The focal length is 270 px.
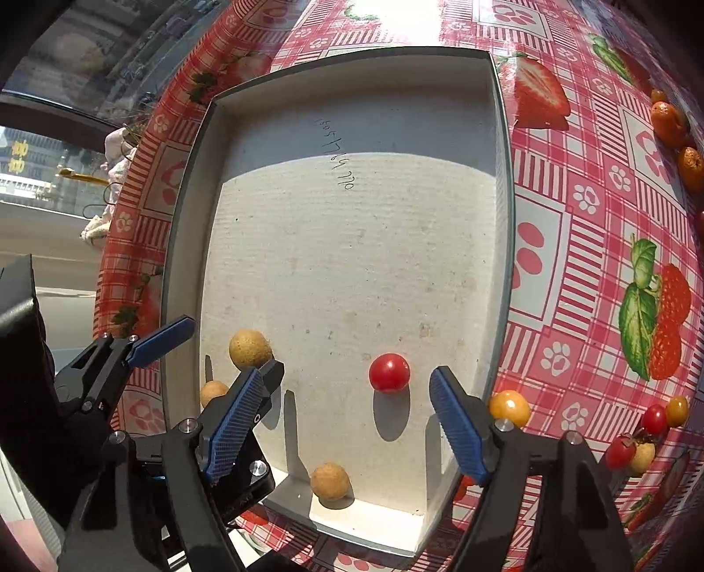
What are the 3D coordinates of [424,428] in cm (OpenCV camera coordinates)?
(4.3, 6.9, 13.0)

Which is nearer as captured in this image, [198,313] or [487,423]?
[487,423]

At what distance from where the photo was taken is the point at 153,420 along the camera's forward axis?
0.709ft

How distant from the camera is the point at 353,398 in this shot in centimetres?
14.4

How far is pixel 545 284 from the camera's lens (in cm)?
11.1

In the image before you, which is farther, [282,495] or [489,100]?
[282,495]

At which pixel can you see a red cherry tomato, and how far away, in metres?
(390,372), 0.121 metres

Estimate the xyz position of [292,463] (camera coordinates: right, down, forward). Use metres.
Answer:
(-0.036, 0.112, 0.160)

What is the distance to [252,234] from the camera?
169mm

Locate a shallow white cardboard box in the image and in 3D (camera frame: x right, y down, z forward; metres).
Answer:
[352, 264], at (0.004, -0.019, 0.144)

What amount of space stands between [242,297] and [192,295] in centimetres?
5.3

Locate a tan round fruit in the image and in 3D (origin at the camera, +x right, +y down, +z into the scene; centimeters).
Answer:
[250, 349], at (-5.3, 2.7, 14.3)

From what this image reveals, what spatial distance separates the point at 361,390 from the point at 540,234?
0.421 ft

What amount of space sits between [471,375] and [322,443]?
0.098 meters

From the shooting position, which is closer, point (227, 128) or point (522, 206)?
point (522, 206)

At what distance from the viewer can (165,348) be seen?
0.149 meters

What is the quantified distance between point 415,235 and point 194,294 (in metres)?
0.167

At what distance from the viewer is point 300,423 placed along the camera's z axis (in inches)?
6.17

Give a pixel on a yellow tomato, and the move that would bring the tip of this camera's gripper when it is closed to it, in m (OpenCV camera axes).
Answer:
(509,408), offset (0.075, 0.014, -0.027)

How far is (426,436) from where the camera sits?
0.424ft

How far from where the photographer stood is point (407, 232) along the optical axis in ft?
0.437
